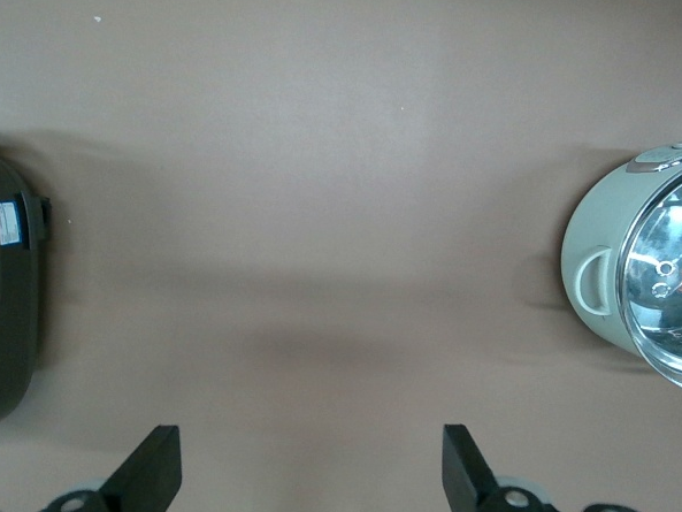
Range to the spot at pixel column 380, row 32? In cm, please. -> 53.7 cm
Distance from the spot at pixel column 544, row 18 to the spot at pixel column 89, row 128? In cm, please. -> 56.8 cm
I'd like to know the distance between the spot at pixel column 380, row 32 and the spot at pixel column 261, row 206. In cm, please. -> 25.3 cm
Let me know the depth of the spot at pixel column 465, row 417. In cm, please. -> 60.4 cm
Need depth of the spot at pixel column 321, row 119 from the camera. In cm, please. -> 54.8 cm
